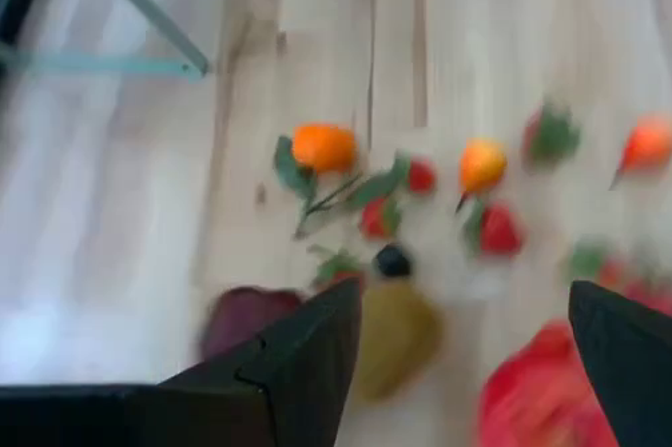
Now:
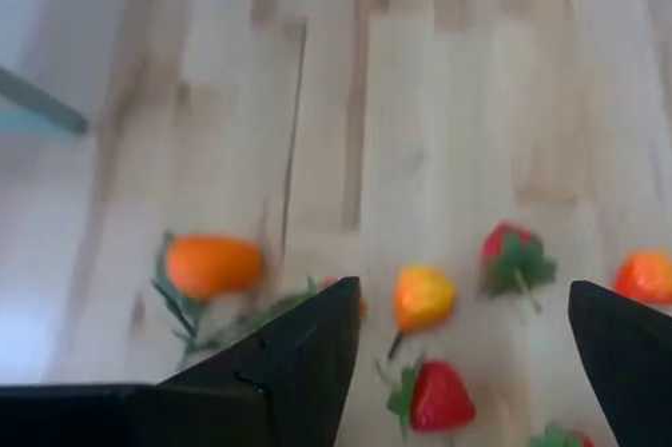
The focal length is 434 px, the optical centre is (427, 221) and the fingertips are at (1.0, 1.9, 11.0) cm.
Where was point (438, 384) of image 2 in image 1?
[495, 224]
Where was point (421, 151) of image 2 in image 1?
[472, 68]
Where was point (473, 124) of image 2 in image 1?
[511, 47]
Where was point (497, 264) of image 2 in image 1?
[537, 138]
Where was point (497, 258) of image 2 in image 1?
[537, 134]
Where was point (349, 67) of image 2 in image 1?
[411, 15]
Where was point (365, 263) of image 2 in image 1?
[433, 148]
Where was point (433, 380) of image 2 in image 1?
[492, 221]
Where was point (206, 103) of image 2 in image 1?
[299, 46]
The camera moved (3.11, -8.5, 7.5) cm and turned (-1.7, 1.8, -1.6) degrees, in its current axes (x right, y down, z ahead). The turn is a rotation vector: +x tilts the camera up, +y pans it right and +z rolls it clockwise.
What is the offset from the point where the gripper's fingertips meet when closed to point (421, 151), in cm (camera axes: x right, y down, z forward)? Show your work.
Match in image 1: (472, 68)
Lens distortion: small
Corrected for the turn = (472, 68) rotated by (1.7, -1.8, 1.6) degrees = (463, 55)
Shift in y = 55 − 151 = -96 px
Pixels from centre = 55 − 221 = -166 px
Depth = (focal length × move down − pixels from centre × move ahead) / shift = (434 × (-8.5) − (-166) × 7.5) / (-96) = (-3689 − (-1245)) / (-96) = -2444 / (-96) = 25.5 cm
Right of the camera = (x − centre x) × depth / focal length = (421 − 427) × 25.5 / 434 = -0.4 cm
Down from the camera = (y − centre y) × depth / focal length = (151 − 221) × 25.5 / 434 = -4.1 cm
From the fingertips = (right, down, depth) − fingertips = (-0.4, -4.1, 25.5) − (1.0, 1.9, 11.0) = (-1.4, -6.0, 14.5) cm
Between the fingers? no
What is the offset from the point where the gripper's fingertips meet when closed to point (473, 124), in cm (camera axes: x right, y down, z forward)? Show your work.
Match in image 1: (511, 47)
Lens distortion: small
Corrected for the turn = (511, 47) rotated by (1.7, -1.8, 1.6) degrees = (503, 35)
Shift in y = 35 − 124 = -89 px
Pixels from centre = 35 − 221 = -186 px
Depth = (focal length × move down − pixels from centre × move ahead) / shift = (434 × (-8.5) − (-186) × 7.5) / (-89) = (-3689 − (-1395)) / (-89) = -2294 / (-89) = 25.8 cm
Right of the camera = (x − centre x) × depth / focal length = (473 − 427) × 25.8 / 434 = 2.7 cm
Down from the camera = (y − centre y) × depth / focal length = (124 − 221) × 25.8 / 434 = -5.8 cm
From the fingertips = (right, down, depth) − fingertips = (2.7, -5.8, 25.8) − (1.0, 1.9, 11.0) = (1.7, -7.7, 14.8) cm
Between the fingers? no
